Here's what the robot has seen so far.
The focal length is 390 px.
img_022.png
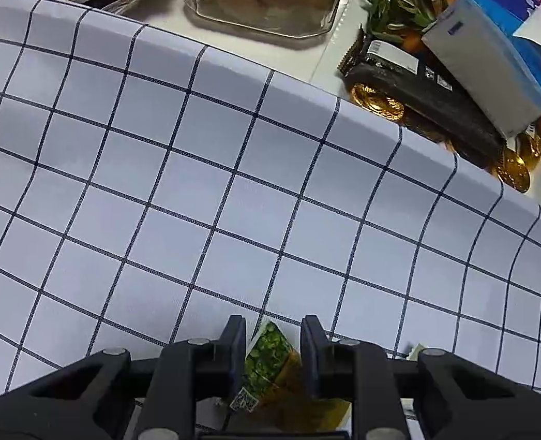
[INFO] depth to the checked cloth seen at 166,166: 22 centimeters
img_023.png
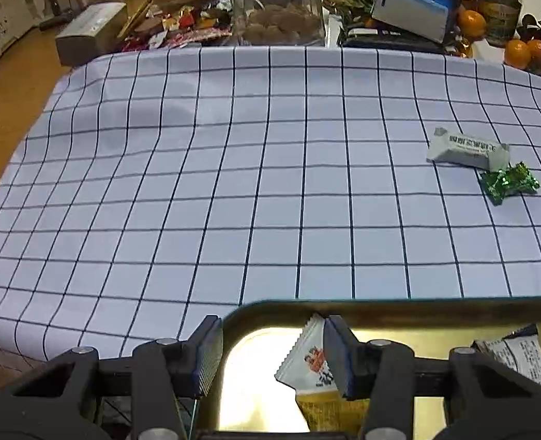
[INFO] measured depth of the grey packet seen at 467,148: 32 centimeters
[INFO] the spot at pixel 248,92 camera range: 42 centimeters
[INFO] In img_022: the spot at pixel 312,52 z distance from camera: 28 centimeters
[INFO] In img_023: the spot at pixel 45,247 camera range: 34 centimeters
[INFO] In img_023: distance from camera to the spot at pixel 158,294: 29 centimeters
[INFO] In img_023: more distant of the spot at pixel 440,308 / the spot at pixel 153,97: the spot at pixel 153,97
